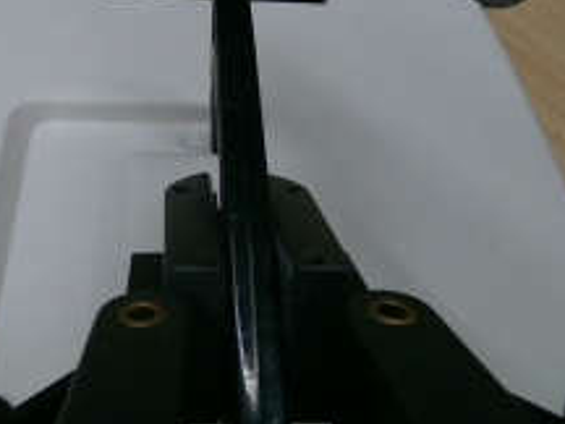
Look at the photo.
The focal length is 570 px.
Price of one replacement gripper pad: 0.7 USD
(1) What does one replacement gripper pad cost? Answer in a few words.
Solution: 0.7 USD
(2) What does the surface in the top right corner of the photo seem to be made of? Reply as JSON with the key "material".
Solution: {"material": "wood"}
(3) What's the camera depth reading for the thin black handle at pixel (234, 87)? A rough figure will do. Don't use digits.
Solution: Ninety-four millimetres.
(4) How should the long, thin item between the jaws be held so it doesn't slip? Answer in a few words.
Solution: Firmly, with even pressure from both sides
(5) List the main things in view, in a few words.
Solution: Black gripper, long dark bar, white surface, wooden surface
